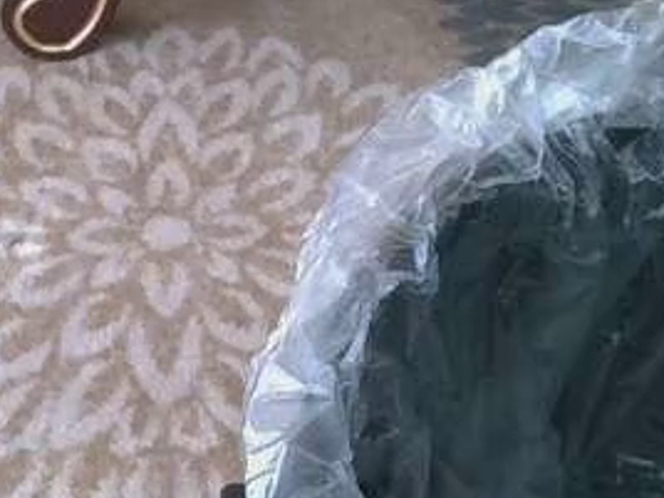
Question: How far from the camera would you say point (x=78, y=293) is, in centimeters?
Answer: 59.1 cm

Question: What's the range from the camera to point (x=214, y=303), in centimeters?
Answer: 59.6 cm

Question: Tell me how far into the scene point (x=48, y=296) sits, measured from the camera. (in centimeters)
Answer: 58.8 cm

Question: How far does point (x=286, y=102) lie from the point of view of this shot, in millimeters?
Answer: 732 mm

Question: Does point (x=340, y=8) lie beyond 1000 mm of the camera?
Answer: Nope

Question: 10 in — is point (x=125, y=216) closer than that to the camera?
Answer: Nope

